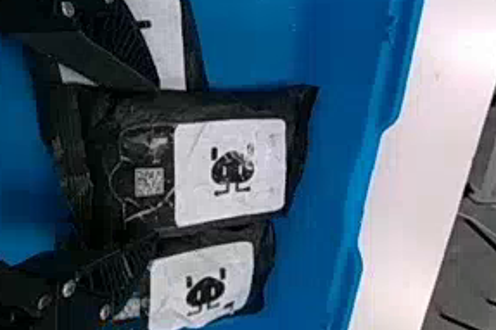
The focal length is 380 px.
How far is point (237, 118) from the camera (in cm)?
19.8
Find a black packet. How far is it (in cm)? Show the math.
Location: (194, 154)
Edges: (64, 166), (303, 166)
Apparent size = 303 - 64 = 239 px
Actual size: about 12.9 cm
Distance from the camera = focal length * actual size / apparent size = 380 * 12.9 / 239 = 20.5 cm
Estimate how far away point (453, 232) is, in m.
1.74
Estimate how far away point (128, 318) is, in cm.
19.7
